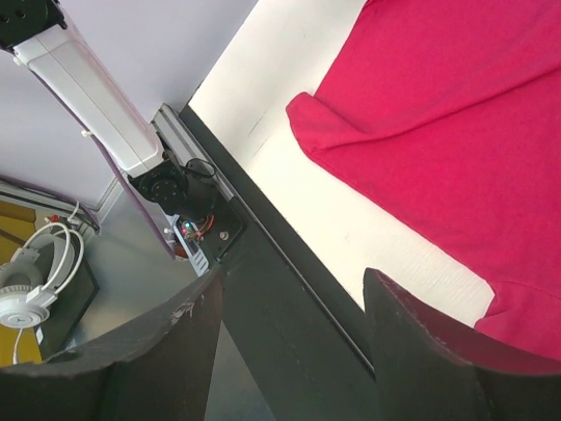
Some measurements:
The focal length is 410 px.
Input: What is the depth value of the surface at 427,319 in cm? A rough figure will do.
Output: The surface at 427,319 sits about 9 cm away.
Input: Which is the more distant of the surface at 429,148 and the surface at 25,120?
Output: Farther: the surface at 25,120
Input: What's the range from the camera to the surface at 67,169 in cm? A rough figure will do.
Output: 84 cm from the camera.
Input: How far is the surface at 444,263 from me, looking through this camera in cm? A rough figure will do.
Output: Roughly 40 cm from the viewpoint.
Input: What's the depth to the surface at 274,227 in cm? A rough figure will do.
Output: Somewhere near 56 cm.
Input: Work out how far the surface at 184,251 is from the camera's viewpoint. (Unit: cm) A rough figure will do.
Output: The depth is 67 cm.
